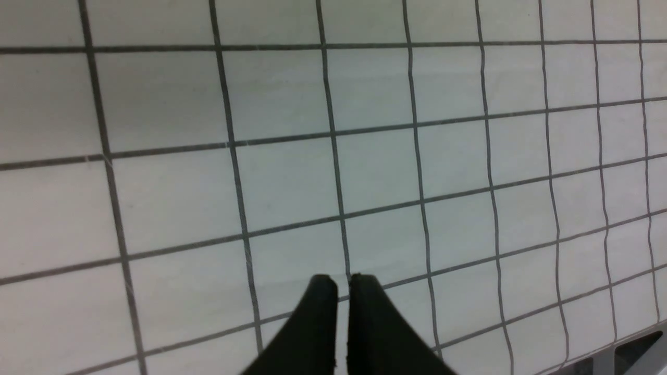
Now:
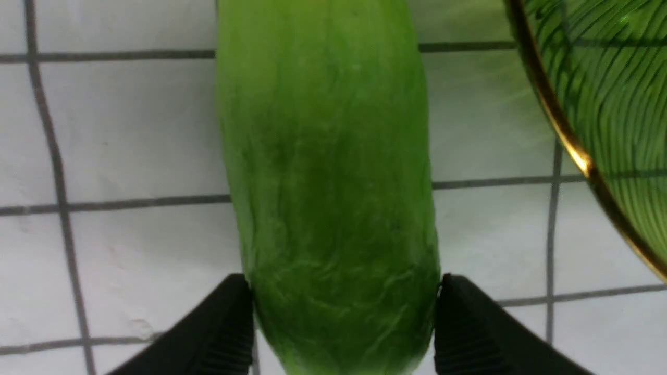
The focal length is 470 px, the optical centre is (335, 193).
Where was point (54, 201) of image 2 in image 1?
out of view
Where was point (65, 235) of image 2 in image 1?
out of view
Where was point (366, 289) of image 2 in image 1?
out of view
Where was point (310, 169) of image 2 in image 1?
out of view
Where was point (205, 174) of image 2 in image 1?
out of view
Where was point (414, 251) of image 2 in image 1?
out of view
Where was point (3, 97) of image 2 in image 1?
out of view
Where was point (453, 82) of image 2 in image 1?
out of view
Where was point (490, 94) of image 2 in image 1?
out of view
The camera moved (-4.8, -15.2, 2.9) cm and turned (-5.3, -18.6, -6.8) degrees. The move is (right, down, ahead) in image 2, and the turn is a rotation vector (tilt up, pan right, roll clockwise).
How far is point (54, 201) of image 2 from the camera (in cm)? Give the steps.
In image 1: out of view, so can't triangulate
Depth by eye ≈ 13.0 cm
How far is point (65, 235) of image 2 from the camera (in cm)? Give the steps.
In image 1: out of view, so can't triangulate
Depth by eye ≈ 13.2 cm
